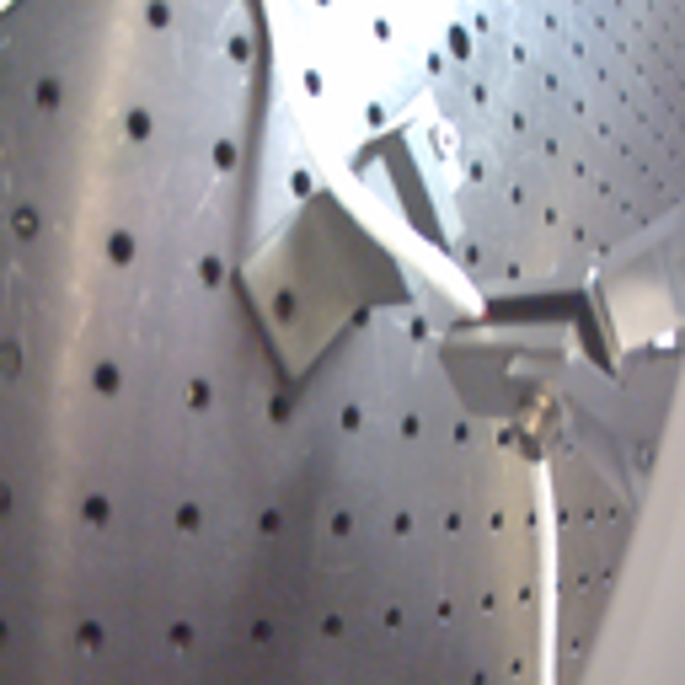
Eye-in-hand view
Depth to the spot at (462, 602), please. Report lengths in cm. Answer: About 19.9 cm.
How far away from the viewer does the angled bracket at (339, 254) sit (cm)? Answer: About 16.0 cm.
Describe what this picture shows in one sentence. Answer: A metal surface covered in a grid of holes, with bent metal pieces on it and a metal part on the right that has white cables running to it.
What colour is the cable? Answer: White
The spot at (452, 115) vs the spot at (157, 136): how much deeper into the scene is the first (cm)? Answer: About 6.3 cm.
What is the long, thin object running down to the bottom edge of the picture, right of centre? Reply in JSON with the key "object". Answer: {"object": "cable"}
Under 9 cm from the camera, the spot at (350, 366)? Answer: No.
